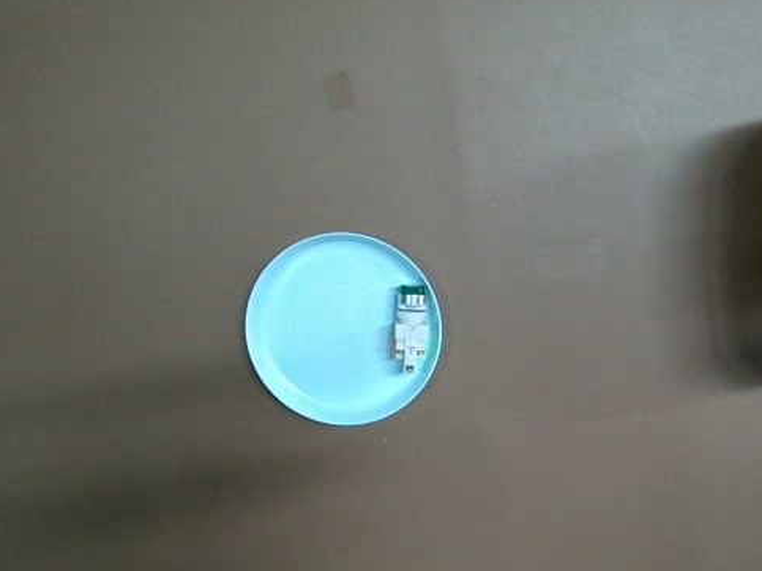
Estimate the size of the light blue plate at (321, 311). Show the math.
Actual size ≈ 18.5 cm
Edges: (245, 328), (440, 328)
Size in pixels = 440 - 245 = 195 px
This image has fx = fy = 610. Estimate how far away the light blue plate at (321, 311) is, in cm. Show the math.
Depth = focal length * actual size / size in pixels = 610 * 18.5 / 195 = 57.9 cm
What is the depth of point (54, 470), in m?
0.616
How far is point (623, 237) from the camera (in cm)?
58.2
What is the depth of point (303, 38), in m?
0.526
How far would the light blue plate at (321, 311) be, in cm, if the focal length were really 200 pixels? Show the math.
Depth = focal length * actual size / size in pixels = 200 * 18.5 / 195 = 19.0 cm
